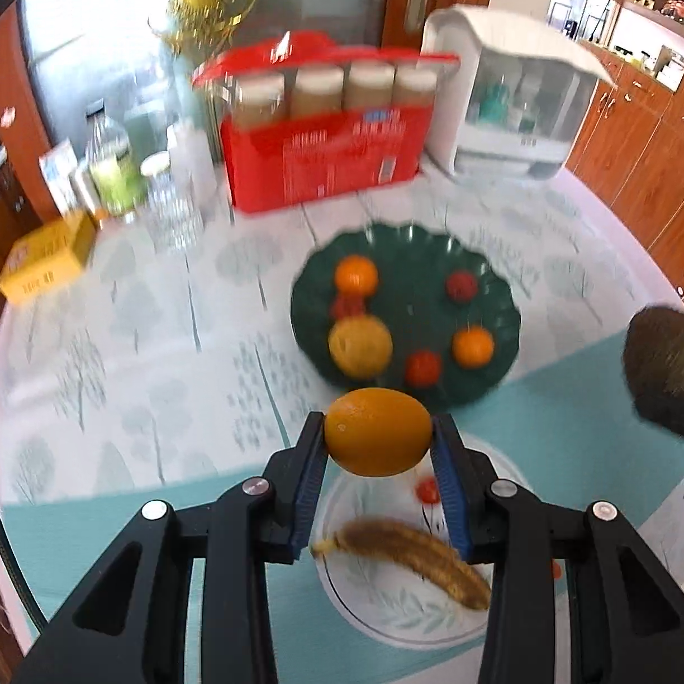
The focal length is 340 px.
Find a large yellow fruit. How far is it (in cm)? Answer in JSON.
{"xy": [377, 432], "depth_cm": 10.6}
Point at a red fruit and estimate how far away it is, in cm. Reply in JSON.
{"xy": [424, 364], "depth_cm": 30.5}
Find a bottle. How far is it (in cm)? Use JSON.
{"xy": [110, 162], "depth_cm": 32.9}
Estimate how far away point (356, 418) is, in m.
0.107
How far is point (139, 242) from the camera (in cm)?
39.7
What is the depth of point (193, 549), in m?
0.065
